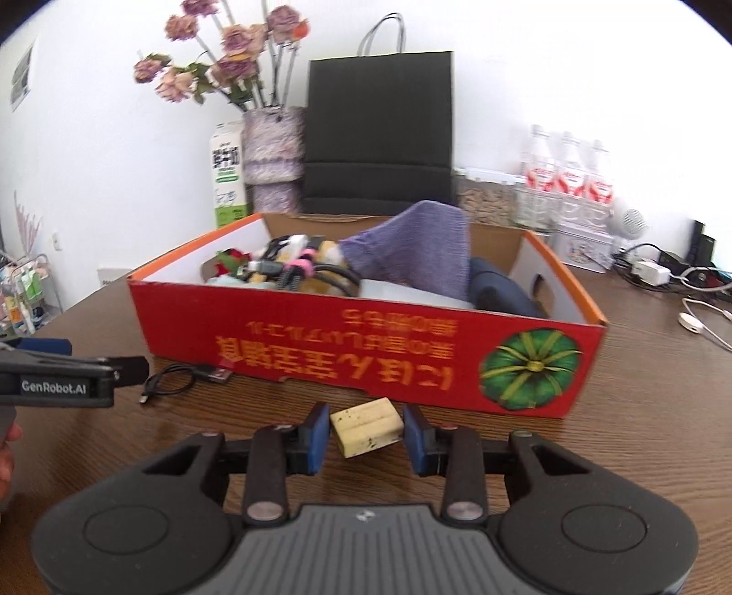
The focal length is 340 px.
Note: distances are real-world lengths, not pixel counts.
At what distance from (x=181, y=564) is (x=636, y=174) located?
788 millimetres

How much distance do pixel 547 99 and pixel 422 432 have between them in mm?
667

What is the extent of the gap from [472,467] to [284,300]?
5.67 inches

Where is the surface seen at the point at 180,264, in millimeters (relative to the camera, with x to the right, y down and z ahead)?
(-169, -59, 271)

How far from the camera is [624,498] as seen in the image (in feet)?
0.159

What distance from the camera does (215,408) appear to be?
20.5cm

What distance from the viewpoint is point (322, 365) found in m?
0.208

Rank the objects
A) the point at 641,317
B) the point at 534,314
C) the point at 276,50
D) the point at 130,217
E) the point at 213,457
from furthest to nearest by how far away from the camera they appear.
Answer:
the point at 130,217 > the point at 276,50 > the point at 641,317 > the point at 534,314 > the point at 213,457

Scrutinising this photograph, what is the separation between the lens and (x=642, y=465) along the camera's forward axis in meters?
0.150

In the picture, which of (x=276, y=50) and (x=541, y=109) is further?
(x=541, y=109)

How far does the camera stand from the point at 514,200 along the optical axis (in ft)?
1.573

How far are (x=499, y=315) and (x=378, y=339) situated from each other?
6.7 centimetres

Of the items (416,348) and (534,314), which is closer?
(416,348)

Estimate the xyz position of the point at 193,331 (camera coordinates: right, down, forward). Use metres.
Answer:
(-0.123, 0.001, 0.220)

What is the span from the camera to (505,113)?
501mm

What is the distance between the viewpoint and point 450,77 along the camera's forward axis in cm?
40.8

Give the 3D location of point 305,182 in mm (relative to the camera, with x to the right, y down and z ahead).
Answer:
(-109, -262, 561)

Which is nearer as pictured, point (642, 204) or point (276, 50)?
point (276, 50)

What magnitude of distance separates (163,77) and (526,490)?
71.0 centimetres

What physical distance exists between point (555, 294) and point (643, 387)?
0.116 m

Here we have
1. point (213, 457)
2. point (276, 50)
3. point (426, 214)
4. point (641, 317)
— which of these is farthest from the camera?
point (276, 50)

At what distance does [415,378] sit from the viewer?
198mm

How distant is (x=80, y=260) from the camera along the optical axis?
102.4 cm
